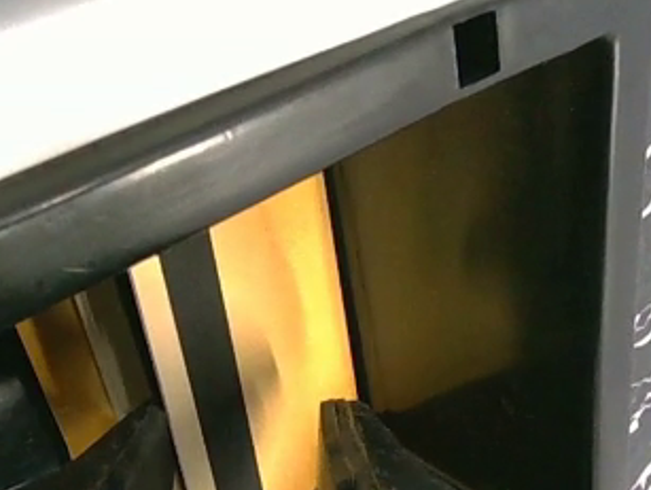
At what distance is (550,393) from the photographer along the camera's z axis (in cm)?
14.4

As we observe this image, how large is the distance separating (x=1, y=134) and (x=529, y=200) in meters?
0.09

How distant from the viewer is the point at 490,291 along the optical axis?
0.479ft

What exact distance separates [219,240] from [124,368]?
0.03 m

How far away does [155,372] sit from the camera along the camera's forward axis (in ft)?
0.46

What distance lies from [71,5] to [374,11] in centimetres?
3.0

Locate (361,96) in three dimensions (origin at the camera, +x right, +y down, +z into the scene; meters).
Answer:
(0.003, -0.014, 0.084)

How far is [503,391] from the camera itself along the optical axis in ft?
0.51

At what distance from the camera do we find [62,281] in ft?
0.22

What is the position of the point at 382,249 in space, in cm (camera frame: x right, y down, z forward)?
(1.1, 0.1, 16.4)

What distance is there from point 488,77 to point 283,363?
0.284 ft

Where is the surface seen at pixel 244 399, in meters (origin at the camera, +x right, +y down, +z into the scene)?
(-0.016, 0.030, 0.158)

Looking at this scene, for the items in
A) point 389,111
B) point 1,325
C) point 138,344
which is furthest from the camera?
point 138,344

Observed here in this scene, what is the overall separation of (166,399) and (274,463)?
0.04 metres

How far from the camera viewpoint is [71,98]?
0.07 metres

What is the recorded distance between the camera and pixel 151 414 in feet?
0.42

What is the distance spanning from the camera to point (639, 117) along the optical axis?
118mm

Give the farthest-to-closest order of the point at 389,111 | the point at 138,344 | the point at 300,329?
the point at 300,329, the point at 138,344, the point at 389,111

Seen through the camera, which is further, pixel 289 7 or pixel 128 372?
pixel 128 372

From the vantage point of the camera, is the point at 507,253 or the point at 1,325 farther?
the point at 507,253

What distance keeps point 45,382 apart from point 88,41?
0.10 metres

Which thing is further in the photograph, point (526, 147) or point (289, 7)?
point (526, 147)

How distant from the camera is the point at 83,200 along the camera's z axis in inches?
2.64
